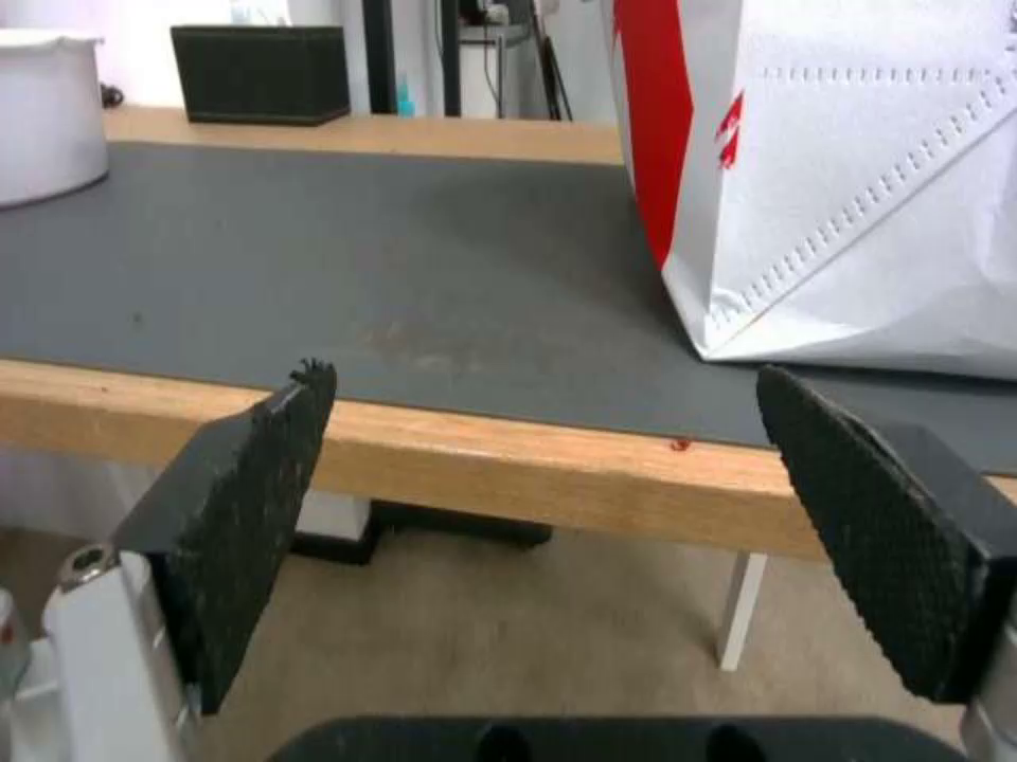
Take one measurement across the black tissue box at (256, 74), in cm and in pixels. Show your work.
Actual span ≈ 23.0 cm
Opposite edges: (179, 74), (346, 75)
Apparent span = √((346 - 179)² + (75 - 74)²) = 167 px
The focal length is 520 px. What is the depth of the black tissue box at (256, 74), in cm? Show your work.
Depth = focal length · actual span / apparent span = 520 · 23.0 / 167 = 71.6 cm
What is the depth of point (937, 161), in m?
0.212
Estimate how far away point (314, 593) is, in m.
1.163
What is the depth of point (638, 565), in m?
1.208
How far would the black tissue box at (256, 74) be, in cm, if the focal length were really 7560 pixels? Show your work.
Depth = focal length · actual span / apparent span = 7560 · 23.0 / 167 = 1041.2 cm
